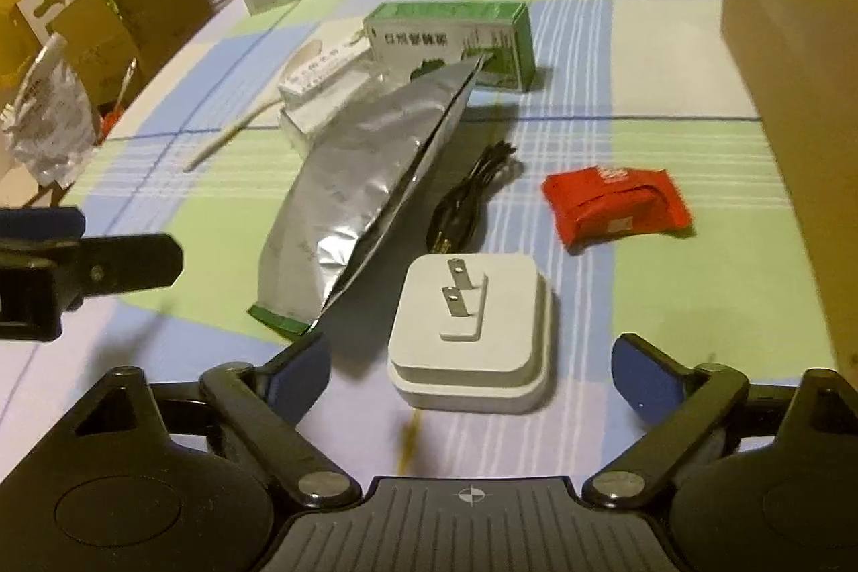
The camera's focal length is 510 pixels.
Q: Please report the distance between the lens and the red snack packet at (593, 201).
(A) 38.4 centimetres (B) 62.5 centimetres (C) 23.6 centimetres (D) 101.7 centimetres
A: C
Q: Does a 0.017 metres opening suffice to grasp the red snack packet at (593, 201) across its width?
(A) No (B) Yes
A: A
